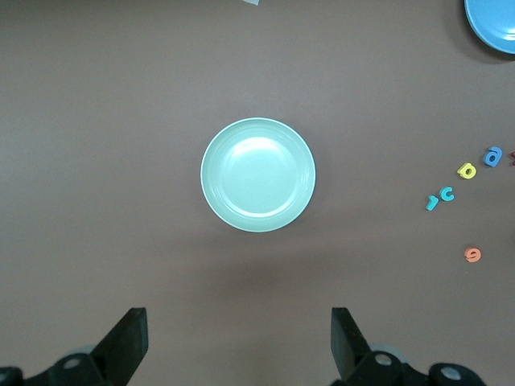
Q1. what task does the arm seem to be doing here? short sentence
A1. It looks like a tabletop pick-and-place setup with a plate and small letter pieces, but the exact task isn't clear.

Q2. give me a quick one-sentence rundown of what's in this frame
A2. A mint green plate sits on a grey-brown surface with some small colorful letter-shaped pieces to the right, part of a blue dish in the top right corner, and two black gripper fingers at the bottom.

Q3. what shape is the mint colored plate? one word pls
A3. Round

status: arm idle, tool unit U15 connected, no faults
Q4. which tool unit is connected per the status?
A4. Unit U15

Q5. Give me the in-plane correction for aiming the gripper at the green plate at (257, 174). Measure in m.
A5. right: 0.006 m, up: 0.066 m

